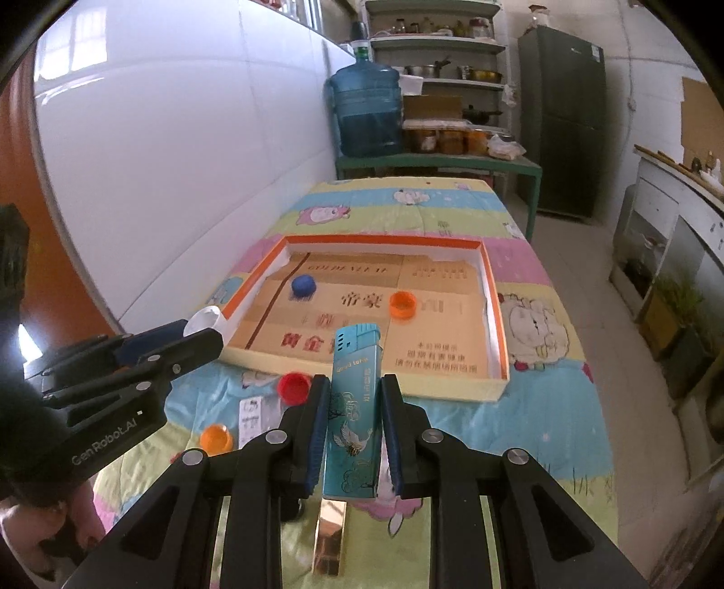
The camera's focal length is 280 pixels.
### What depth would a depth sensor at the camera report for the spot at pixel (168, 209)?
299 millimeters, roughly.

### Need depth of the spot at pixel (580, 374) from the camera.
I'd say 211 millimeters.

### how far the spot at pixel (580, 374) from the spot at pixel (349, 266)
Roughly 323 millimeters in a straight line.

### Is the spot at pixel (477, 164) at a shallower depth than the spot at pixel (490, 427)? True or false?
false

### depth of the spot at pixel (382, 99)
That's 815 millimeters.

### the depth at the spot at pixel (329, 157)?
It's 897 millimeters away.

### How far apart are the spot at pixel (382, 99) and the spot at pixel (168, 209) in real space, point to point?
893 millimeters

